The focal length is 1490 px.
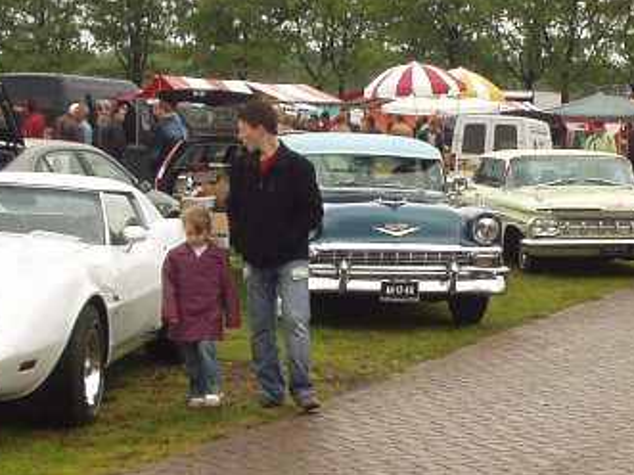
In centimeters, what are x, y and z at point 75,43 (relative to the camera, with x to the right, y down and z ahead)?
(-1055, -855, 6676)

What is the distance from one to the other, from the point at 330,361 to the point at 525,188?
690 cm

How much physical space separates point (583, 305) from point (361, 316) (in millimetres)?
2366

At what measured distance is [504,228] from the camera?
17.1 metres

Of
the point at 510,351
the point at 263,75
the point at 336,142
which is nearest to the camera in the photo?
the point at 510,351

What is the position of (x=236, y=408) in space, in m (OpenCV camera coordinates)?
(-0.48, 1.03, 9.08)

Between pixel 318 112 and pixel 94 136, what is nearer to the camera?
pixel 94 136

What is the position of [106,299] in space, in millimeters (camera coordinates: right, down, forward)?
(-1216, 361, 8800)

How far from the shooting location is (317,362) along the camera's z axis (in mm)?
10763

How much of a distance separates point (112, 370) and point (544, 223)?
7.09 metres

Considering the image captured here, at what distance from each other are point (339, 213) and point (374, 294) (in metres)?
0.76

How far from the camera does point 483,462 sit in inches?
302

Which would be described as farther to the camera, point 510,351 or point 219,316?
point 510,351

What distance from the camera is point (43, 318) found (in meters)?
7.91

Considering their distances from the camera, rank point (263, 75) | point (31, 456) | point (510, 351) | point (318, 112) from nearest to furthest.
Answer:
point (31, 456) → point (510, 351) → point (318, 112) → point (263, 75)

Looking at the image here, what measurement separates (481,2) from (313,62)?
30.6 ft

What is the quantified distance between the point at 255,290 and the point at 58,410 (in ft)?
4.57

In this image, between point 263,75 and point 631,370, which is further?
point 263,75

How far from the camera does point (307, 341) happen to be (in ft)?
29.6

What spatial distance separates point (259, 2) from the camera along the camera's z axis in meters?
62.4

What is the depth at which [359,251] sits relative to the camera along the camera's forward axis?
12118 millimetres

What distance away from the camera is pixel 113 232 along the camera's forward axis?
9.51m

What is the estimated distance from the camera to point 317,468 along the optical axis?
753cm
